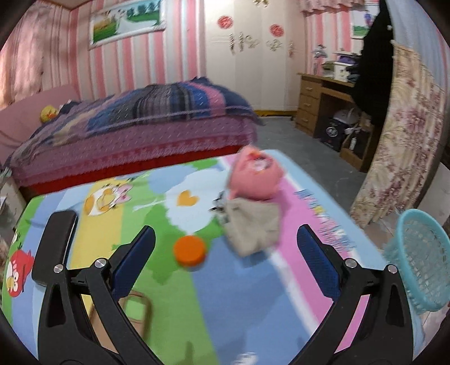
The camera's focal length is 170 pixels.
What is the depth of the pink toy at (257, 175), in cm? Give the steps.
Real size ≈ 7.5 cm
Edge pixels: (231, 170), (280, 181)
Size in the image = √((280 - 231)² + (181 - 170)²) = 50 px
Depth = focal length · real size / size in the image = 170 · 7.5 / 50 = 25.5 cm
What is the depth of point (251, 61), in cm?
194.8
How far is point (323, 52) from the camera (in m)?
1.382
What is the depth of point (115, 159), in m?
0.882
